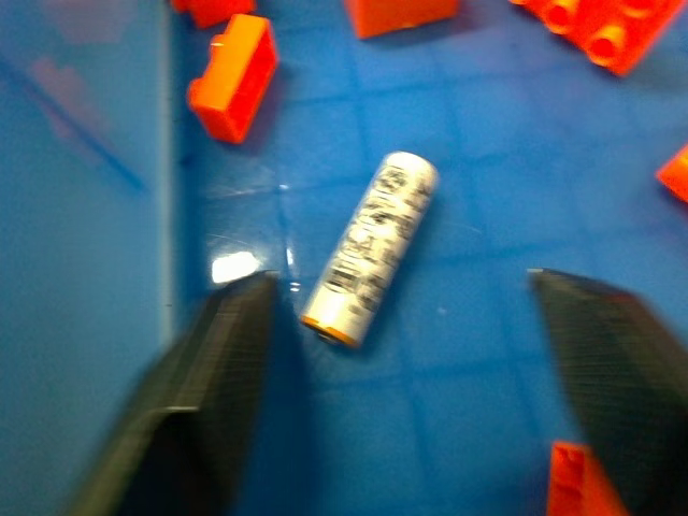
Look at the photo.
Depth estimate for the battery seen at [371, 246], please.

10 cm

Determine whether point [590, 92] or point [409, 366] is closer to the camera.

point [409, 366]

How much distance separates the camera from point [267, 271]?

10 cm

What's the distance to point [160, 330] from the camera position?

10 cm

